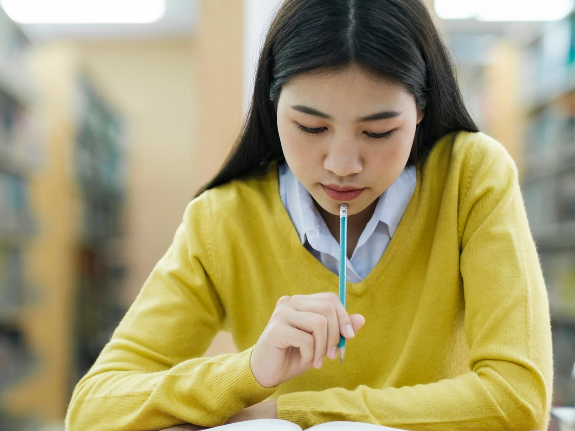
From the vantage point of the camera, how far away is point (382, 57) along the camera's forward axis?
101cm

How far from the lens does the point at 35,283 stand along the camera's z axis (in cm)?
481

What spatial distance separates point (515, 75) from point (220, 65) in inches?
124

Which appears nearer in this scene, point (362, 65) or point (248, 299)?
point (362, 65)

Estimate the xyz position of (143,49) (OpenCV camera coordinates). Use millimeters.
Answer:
(-1331, -1535, 7694)

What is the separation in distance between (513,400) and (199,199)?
0.54 metres

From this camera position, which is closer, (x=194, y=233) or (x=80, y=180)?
(x=194, y=233)

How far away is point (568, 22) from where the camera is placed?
432 centimetres

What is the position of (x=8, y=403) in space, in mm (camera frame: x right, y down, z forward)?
(-1480, 995, 4363)

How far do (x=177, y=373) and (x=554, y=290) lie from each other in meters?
3.84

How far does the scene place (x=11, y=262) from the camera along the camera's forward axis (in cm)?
426

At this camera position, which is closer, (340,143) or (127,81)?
(340,143)

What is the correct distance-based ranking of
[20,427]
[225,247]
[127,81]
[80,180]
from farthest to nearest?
[127,81]
[80,180]
[20,427]
[225,247]

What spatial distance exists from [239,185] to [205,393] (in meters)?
0.41

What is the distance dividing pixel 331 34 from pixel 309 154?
0.15m

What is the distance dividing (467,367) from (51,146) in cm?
416

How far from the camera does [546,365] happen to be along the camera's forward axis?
3.40ft

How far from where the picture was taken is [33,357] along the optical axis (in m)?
4.60

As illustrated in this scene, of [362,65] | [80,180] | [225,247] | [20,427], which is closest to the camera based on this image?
[362,65]

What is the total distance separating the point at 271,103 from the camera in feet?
3.91

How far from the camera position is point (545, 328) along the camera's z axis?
1069 millimetres

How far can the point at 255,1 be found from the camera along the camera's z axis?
2.37 meters

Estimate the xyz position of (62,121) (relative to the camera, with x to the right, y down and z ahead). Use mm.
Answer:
(-1374, -575, 5053)
